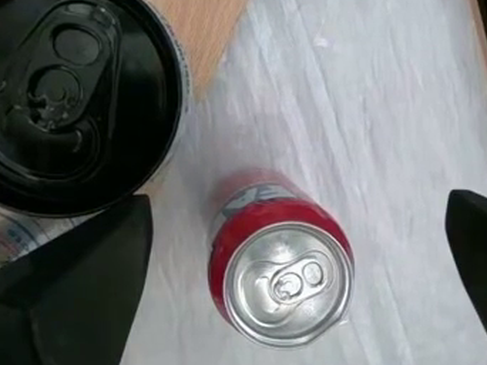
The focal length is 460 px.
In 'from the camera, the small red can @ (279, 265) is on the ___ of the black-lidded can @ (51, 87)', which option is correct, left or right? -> Right.
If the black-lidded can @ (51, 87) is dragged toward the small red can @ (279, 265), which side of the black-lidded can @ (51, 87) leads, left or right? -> Right.
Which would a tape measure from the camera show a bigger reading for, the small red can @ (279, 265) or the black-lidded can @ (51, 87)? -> The small red can.
